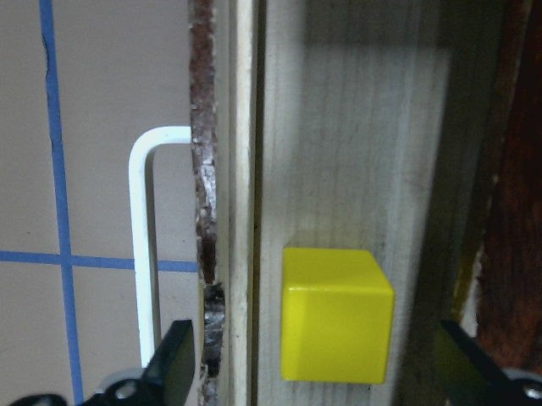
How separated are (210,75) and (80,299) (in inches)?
12.59

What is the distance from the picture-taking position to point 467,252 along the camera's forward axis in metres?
0.137

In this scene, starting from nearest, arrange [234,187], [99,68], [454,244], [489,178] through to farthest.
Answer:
[489,178] → [234,187] → [454,244] → [99,68]

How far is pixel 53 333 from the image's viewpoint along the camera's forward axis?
0.380m

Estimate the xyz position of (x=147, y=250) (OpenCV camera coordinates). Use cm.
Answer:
(-5.9, 2.2, 17.9)

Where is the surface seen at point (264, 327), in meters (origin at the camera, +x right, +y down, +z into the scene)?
(-0.008, 0.072, 0.227)

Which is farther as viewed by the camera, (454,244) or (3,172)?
(3,172)

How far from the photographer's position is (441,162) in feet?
0.666

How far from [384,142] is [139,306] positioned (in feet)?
0.475

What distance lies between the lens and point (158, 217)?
35.0 cm

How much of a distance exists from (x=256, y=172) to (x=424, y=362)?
0.489 feet

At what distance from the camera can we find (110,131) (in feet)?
1.083

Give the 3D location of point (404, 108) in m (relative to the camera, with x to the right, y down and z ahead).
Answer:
(0.063, -0.047, 0.197)

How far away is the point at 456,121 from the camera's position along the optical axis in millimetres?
197

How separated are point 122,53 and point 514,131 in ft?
0.959

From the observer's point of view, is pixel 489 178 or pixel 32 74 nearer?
pixel 489 178

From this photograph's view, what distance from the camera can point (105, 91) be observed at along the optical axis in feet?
1.056

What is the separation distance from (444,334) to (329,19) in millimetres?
146

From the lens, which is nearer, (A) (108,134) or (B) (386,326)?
(B) (386,326)

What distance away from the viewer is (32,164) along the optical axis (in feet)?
1.107

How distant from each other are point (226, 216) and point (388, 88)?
0.104 metres

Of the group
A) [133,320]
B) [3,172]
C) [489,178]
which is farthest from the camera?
[133,320]

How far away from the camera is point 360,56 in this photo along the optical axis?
0.627ft
